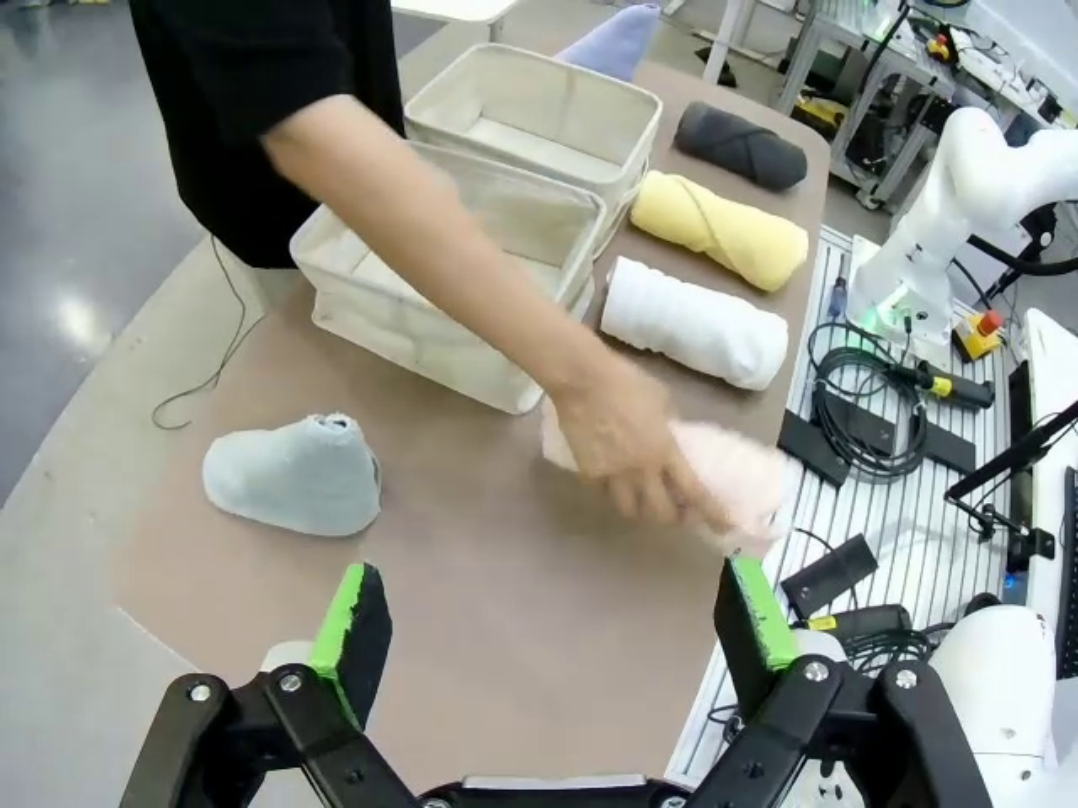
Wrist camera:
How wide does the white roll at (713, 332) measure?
8.5 cm, roughly.
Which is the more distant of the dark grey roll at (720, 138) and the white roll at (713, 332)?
It would be the dark grey roll.
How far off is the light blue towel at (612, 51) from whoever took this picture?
Somewhere near 82.1 cm.
